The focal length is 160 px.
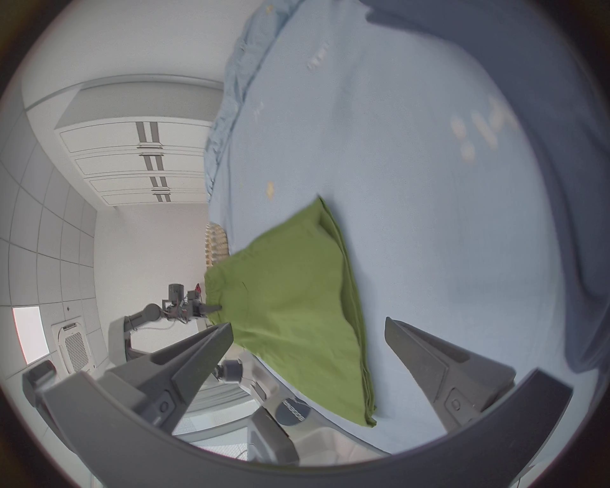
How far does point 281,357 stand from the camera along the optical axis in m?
0.275

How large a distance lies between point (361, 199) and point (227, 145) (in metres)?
0.756

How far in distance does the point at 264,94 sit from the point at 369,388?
1.913 feet

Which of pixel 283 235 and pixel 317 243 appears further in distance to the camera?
pixel 283 235

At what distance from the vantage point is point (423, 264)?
106mm

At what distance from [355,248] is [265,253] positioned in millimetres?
186

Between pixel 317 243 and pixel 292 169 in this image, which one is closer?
pixel 317 243

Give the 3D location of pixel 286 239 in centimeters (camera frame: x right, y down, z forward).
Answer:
(-2.6, -0.8, 24.1)

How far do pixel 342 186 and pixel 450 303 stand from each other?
14.2cm

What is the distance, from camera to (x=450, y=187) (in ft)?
0.280

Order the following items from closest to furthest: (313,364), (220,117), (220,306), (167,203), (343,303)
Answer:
(343,303) < (313,364) < (220,306) < (220,117) < (167,203)

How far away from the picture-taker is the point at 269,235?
286 mm

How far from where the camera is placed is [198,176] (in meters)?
1.659

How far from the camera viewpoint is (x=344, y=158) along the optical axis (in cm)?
15.7

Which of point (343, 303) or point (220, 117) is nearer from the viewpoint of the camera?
point (343, 303)

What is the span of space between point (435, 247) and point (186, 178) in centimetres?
227.8

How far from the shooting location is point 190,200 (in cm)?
215.0

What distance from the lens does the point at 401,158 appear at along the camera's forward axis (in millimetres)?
110

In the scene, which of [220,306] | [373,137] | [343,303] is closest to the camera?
[373,137]

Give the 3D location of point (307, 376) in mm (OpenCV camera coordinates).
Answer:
(6, 212, 223)

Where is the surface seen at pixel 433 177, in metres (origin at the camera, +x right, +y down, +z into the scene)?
(0.092, -0.048, 0.093)

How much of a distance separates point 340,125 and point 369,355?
0.821 feet

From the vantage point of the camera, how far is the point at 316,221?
19.0 cm
